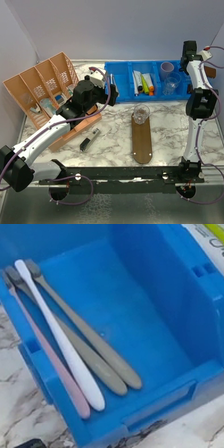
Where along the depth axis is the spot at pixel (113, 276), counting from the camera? 49.9 centimetres.
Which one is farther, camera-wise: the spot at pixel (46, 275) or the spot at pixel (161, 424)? The spot at pixel (46, 275).
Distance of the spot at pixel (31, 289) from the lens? 47.7 centimetres.
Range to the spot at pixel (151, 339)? 45.7 centimetres.
